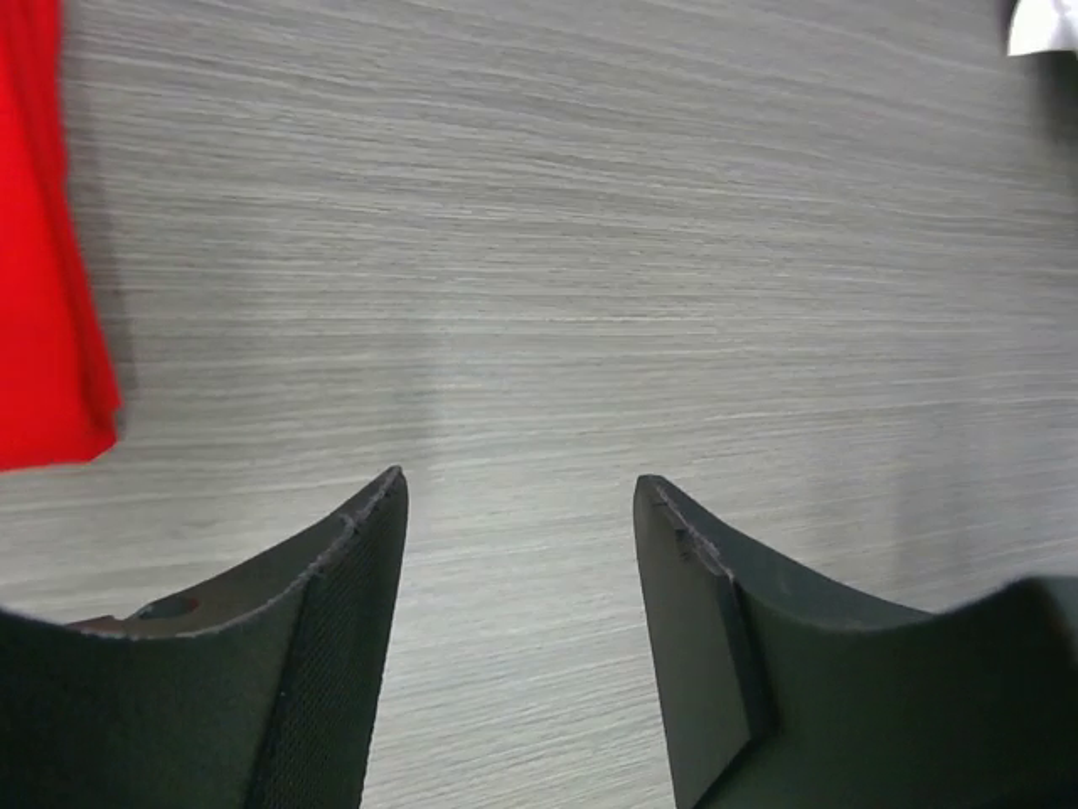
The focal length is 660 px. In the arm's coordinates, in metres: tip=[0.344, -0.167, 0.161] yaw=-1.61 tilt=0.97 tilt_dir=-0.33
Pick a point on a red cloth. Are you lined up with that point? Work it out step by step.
Red cloth: at (58, 380)
Spot straight below the gripper: (396, 461)
Error right in the image: about -0.121 m
Error up in the image: about 0.030 m
Image right, in the arm's axes = (cos(yaw), sin(yaw)) = (cos(-1.61), sin(-1.61)) = (-0.039, -0.999)
Image up, in the arm's axes = (-sin(yaw), cos(yaw)) = (0.999, -0.039)
Move = error right * image right + error up * image up = -0.121 * (-0.039, -0.999) + 0.030 * (0.999, -0.039) = (0.035, 0.120) m
Goal = tip + move = (0.344, -0.167) + (0.035, 0.120) = (0.379, -0.047) m
Length of the move = sqrt(0.035^2 + 0.120^2) = 0.125 m
Lined up (within 0.02 m)? 0.125 >= 0.02, so no
